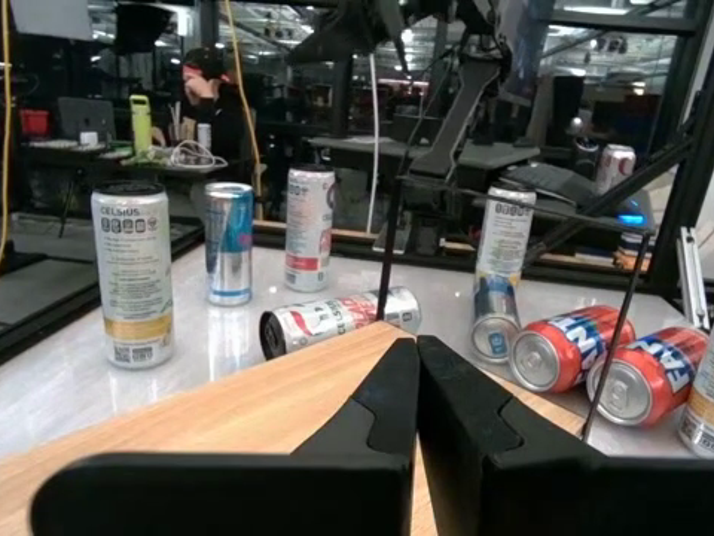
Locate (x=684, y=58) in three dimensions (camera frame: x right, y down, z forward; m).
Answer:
(2.065, -1.316, 2.975)

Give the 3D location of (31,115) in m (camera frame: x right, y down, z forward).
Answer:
(-1.777, -0.834, 2.648)

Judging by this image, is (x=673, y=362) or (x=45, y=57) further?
(x=45, y=57)

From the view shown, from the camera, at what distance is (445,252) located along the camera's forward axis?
2.586 feet

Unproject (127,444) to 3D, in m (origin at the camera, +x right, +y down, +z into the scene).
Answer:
(-0.129, 0.099, 0.270)

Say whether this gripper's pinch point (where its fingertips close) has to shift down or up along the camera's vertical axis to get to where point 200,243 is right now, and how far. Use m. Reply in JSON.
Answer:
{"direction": "up", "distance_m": 0.060}

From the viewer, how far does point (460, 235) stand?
2.667 feet

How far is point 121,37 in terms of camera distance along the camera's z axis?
123.89 inches

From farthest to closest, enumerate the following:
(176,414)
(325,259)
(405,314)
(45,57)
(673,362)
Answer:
(45,57) > (325,259) > (405,314) > (673,362) > (176,414)

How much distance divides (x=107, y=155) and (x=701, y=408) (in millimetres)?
2187

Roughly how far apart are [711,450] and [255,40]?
352.4 cm

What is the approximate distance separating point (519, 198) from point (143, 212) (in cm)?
40.0

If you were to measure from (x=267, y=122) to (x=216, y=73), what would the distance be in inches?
50.17

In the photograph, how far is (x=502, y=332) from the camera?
47.2 centimetres

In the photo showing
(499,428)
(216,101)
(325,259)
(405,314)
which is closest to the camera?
(499,428)

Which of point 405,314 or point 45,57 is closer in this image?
point 405,314

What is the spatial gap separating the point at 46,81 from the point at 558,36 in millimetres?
3310

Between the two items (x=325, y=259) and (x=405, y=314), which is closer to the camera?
(x=405, y=314)

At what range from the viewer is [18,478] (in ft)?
0.79

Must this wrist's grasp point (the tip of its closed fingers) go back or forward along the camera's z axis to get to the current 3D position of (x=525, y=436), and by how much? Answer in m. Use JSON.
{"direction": "back", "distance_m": 0.048}

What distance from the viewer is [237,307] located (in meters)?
0.56

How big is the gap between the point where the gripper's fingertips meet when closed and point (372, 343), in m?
0.30

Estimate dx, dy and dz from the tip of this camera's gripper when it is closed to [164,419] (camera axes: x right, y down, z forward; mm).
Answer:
(-130, 72, 184)

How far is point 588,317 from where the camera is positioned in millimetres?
450

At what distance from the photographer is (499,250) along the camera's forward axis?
58.4cm

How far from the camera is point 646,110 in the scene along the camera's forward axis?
10.612 ft

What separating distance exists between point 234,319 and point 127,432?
258 millimetres
